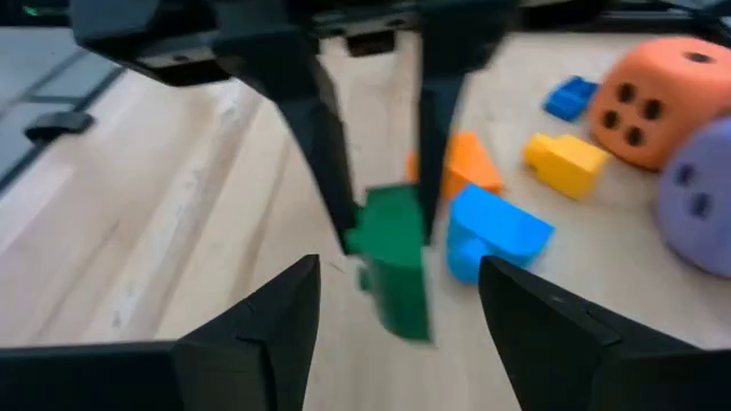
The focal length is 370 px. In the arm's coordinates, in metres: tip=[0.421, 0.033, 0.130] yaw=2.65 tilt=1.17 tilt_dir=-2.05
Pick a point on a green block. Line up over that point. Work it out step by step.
Green block: at (386, 238)
Where the gripper would land: (402, 270)
Offset right in the picture ≈ -0.005 m
Offset up in the picture ≈ 0.009 m
Picture right, in the arm's axes = (cos(yaw), sin(yaw)) = (cos(2.65), sin(2.65)) = (-0.882, 0.472)
Picture up, in the arm's axes = (-sin(yaw), cos(yaw)) = (-0.472, -0.882)
Move = offset right · picture right + offset up · picture up = -0.005 · (-0.882, 0.472) + 0.009 · (-0.472, -0.882) = (0.000, -0.010) m
New position = tip + move = (0.421, 0.033) + (0.000, -0.010) = (0.421, 0.023) m
Length of the move = √(0.000² + (-0.010)²) = 0.010 m
Already lined up (within 0.02 m)? 0.010 < 0.02, so yes
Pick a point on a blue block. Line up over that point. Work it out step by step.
Blue block: at (493, 228)
Where the gripper would land: (402, 270)
Offset right in the picture ≈ 0.065 m
Offset up in the picture ≈ 0.092 m
Picture right, in the arm's axes = (cos(yaw), sin(yaw)) = (cos(2.65), sin(2.65)) = (-0.882, 0.472)
Picture up, in the arm's axes = (-sin(yaw), cos(yaw)) = (-0.472, -0.882)
Move = offset right · picture right + offset up · picture up = 0.065 · (-0.882, 0.472) + 0.092 · (-0.472, -0.882) = (-0.101, -0.050) m
New position = tip + move = (0.421, 0.033) + (-0.101, -0.050) = (0.320, -0.017) m
Length of the move = √((-0.101)² + (-0.050)²) = 0.113 m
Already lined up (within 0.02 m)? 0.113 ≥ 0.02, so no
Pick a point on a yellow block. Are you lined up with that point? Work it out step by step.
Yellow block: at (567, 160)
Where the gripper would land: (402, 270)
Offset right in the picture ≈ 0.136 m
Offset up in the picture ≈ 0.158 m
Picture right, in the arm's axes = (cos(yaw), sin(yaw)) = (cos(2.65), sin(2.65)) = (-0.882, 0.472)
Picture up, in the arm's axes = (-sin(yaw), cos(yaw)) = (-0.472, -0.882)
Move = offset right · picture right + offset up · picture up = 0.136 · (-0.882, 0.472) + 0.158 · (-0.472, -0.882) = (-0.195, -0.075) m
New position = tip + move = (0.421, 0.033) + (-0.195, -0.075) = (0.226, -0.042) m
Length of the move = √((-0.195)² + (-0.075)²) = 0.209 m
Lined up (within 0.02 m)? 0.209 ≥ 0.02, so no
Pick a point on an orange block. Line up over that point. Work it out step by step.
Orange block: at (471, 167)
Where the gripper would land: (402, 270)
Offset right in the picture ≈ 0.064 m
Offset up in the picture ≈ 0.152 m
Picture right, in the arm's axes = (cos(yaw), sin(yaw)) = (cos(2.65), sin(2.65)) = (-0.882, 0.472)
Picture up, in the arm's axes = (-sin(yaw), cos(yaw)) = (-0.472, -0.882)
Move = offset right · picture right + offset up · picture up = 0.064 · (-0.882, 0.472) + 0.152 · (-0.472, -0.882) = (-0.128, -0.104) m
New position = tip + move = (0.421, 0.033) + (-0.128, -0.104) = (0.293, -0.071) m
Length of the move = √((-0.128)² + (-0.104)²) = 0.165 m
Already lined up (within 0.02 m)? 0.165 ≥ 0.02, so no
